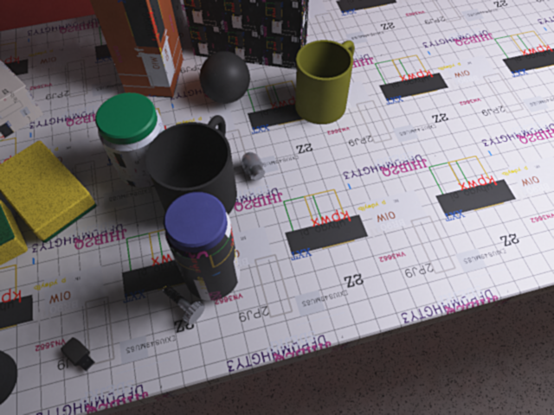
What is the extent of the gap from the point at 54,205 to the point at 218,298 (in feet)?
0.713

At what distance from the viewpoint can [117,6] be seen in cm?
56.0

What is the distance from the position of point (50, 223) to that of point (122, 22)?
0.246 metres

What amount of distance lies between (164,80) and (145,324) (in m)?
0.319

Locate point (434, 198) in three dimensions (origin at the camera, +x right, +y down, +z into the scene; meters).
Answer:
(0.188, -0.011, 0.597)

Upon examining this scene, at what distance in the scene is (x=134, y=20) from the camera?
57.5 centimetres

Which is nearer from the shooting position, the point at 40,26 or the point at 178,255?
the point at 178,255

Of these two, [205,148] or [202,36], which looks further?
[202,36]

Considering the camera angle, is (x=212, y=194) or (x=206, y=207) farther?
(x=212, y=194)

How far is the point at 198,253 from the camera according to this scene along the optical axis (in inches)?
17.17

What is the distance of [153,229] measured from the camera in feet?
1.902

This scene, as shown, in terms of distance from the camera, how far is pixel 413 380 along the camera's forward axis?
4.159 feet

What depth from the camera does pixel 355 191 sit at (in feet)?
1.979

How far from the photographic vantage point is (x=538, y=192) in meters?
0.599

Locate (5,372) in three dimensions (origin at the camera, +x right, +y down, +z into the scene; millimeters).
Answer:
(-259, 157, 475)

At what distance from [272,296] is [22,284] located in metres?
0.275

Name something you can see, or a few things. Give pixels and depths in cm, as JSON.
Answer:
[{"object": "jar", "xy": [129, 135], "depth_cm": 52.6}, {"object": "ball", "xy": [224, 77], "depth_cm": 62.4}]

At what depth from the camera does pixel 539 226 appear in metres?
0.576
